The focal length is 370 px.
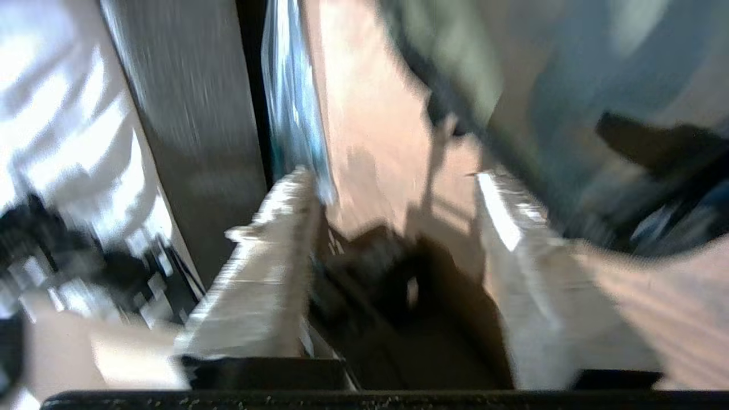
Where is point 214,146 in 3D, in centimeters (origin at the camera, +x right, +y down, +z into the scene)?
(-31.0, -12.3, 75.7)

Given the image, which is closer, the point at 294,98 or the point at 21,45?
the point at 21,45

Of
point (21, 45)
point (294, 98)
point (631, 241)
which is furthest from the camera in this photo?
point (294, 98)

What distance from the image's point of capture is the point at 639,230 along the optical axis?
20.5cm

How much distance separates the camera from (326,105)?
2.401ft

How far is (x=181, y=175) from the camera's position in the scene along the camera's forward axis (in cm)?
74.0

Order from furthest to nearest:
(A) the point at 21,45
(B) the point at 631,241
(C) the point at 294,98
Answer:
(C) the point at 294,98, (A) the point at 21,45, (B) the point at 631,241

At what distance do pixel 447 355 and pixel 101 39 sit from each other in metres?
0.736

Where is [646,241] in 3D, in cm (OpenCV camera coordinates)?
(15.8, 2.0, 20.5)

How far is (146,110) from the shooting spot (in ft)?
2.151

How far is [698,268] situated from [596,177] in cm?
21.1

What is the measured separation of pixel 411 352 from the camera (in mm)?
458

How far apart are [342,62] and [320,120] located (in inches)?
5.90

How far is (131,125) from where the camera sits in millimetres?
651

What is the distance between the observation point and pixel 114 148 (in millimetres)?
650

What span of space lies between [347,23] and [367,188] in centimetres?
28.8

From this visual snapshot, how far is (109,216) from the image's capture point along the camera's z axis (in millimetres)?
687

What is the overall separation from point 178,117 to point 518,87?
2.135ft

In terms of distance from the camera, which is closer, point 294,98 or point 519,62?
point 519,62

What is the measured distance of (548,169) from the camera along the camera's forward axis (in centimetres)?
23.7

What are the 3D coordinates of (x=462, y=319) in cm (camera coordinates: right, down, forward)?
(16.1, 18.7, 61.0)

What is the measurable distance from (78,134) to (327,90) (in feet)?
1.408
